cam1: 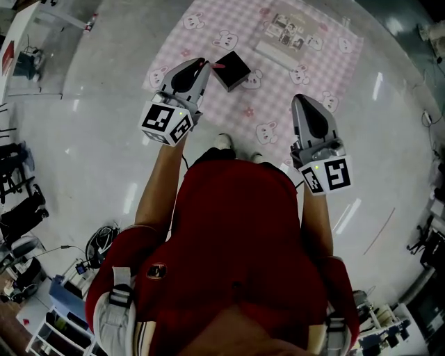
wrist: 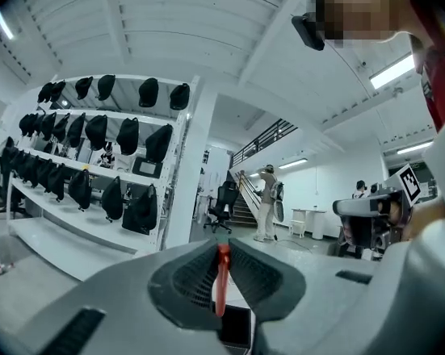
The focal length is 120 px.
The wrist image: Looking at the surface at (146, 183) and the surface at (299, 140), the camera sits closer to the surface at (146, 183).
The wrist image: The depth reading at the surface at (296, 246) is 209cm.
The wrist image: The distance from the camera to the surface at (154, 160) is 71cm.
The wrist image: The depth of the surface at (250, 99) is 173cm.
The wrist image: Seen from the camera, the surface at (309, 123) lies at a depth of 209cm.
